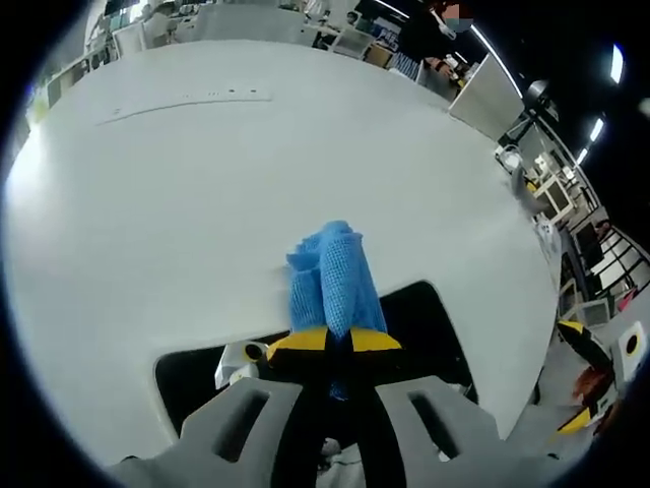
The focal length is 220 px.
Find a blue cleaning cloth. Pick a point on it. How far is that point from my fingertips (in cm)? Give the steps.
Where the fingertips would meet: pixel (329, 324), depth ≈ 12.4 cm
Blue cleaning cloth: pixel (332, 289), depth ≈ 12.4 cm
Ahead = object depth - fingertip depth = 12.4 - 12.4 = 0.0 cm
Right of the fingertips ≈ 0.2 cm
Down from the fingertips ≈ -2.2 cm
Total distance = √(ahead² + right² + down²) = √(0.0² + 0.2² + (-2.2)²) = 2.2 cm
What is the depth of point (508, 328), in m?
0.20
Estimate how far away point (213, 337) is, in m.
0.11
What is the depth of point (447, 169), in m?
0.35
